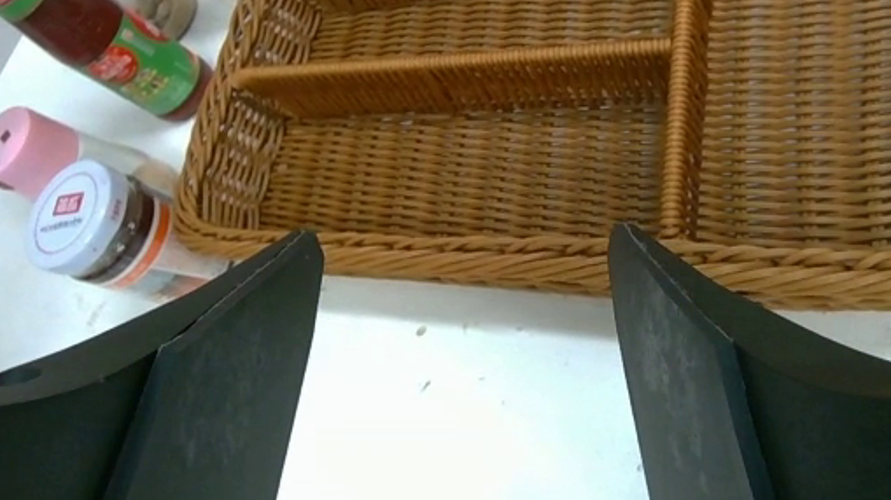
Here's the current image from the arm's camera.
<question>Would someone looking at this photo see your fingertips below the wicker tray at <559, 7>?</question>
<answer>yes</answer>
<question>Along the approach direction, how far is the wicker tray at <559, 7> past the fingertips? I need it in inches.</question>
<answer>9.2 inches</answer>
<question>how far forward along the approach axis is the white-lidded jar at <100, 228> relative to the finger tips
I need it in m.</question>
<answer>0.113 meters</answer>
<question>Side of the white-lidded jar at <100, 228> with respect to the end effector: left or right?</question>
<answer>left</answer>
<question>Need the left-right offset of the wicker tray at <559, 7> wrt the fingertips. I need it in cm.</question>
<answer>right: 4.8 centimeters</answer>
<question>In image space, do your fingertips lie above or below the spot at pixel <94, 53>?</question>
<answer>below</answer>
